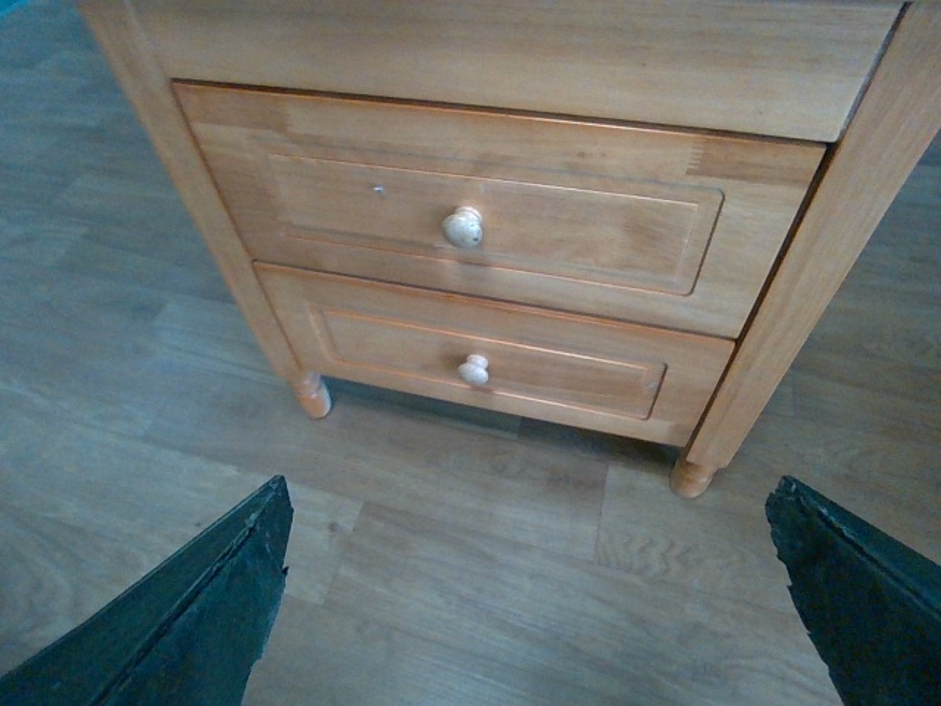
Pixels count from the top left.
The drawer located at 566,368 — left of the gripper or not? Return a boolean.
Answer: False
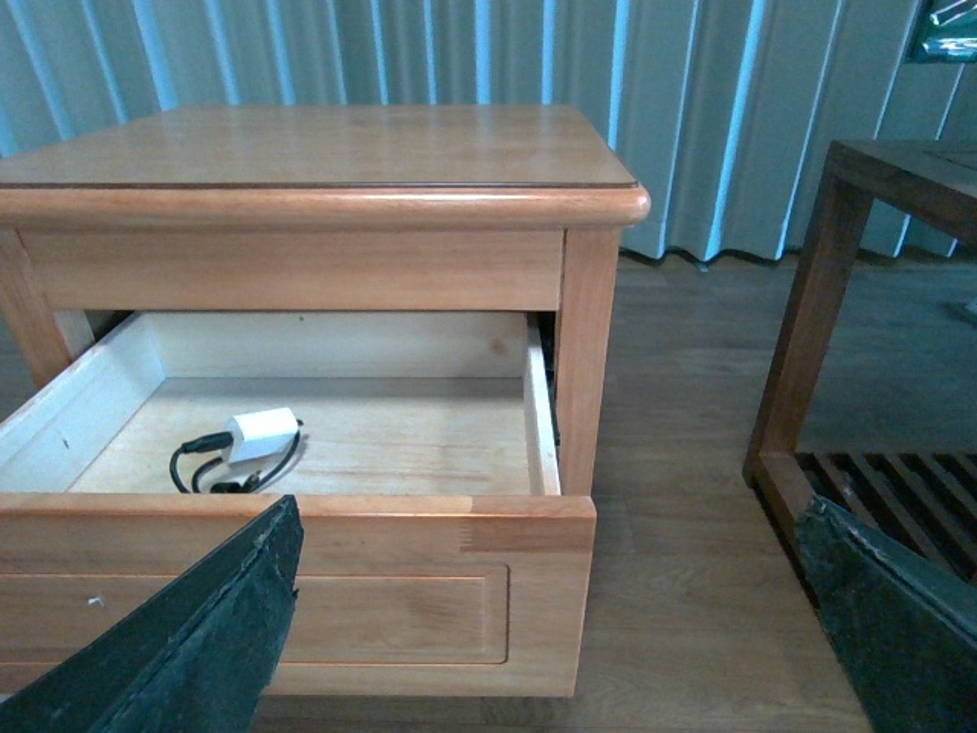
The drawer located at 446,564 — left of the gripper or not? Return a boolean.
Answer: True
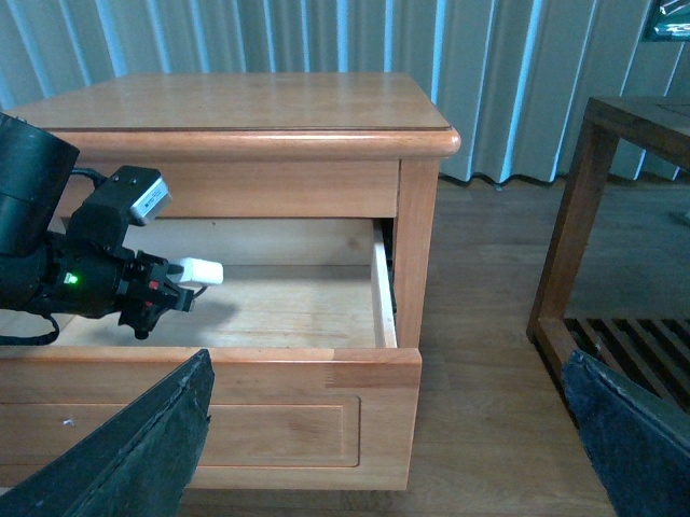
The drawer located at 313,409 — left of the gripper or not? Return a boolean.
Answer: True
